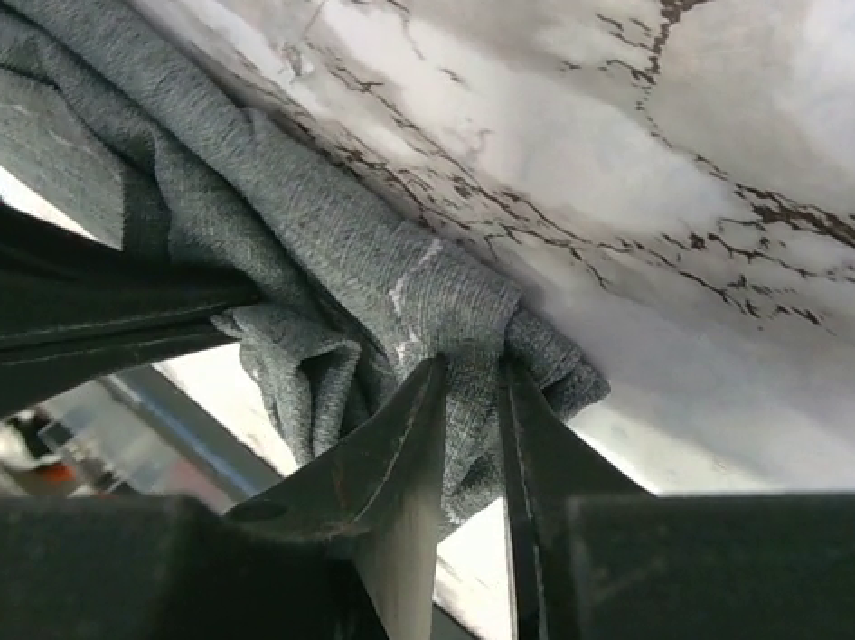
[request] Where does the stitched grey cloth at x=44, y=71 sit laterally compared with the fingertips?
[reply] 4.1 in left
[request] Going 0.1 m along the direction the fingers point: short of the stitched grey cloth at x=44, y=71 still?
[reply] no
